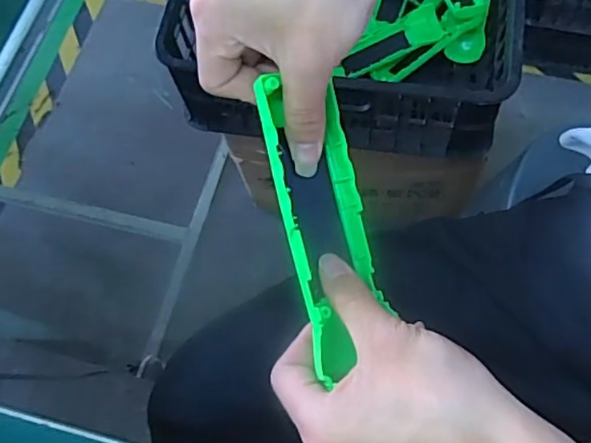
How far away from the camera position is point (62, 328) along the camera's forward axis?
1.140m

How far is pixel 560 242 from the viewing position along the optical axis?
1.308 ft

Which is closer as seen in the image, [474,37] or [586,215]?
[586,215]

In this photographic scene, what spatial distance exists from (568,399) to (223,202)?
836mm

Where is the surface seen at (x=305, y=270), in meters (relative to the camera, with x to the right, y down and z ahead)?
(0.005, 0.024, 0.283)

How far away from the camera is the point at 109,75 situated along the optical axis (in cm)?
132.8

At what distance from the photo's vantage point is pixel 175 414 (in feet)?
1.228

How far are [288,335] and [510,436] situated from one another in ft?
0.634

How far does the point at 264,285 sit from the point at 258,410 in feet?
2.549

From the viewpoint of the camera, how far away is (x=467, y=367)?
0.245m

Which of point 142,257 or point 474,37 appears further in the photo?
point 142,257

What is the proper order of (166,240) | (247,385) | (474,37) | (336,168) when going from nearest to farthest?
(336,168) → (247,385) → (474,37) → (166,240)

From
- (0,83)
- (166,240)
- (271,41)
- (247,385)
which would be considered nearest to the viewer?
(271,41)

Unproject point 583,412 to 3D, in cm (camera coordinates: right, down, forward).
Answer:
(18.6, 12.4, 36.5)

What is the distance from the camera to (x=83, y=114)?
130.8 cm

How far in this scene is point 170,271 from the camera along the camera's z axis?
1050 mm

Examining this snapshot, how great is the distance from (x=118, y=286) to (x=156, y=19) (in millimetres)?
658

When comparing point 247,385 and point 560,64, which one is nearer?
point 247,385

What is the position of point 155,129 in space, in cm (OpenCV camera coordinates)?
(-30.8, -20.2, 128.9)

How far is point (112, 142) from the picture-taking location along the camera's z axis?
1.272m

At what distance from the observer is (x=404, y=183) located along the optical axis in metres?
0.928

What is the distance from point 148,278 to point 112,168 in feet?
0.990

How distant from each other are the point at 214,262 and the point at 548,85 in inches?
31.13
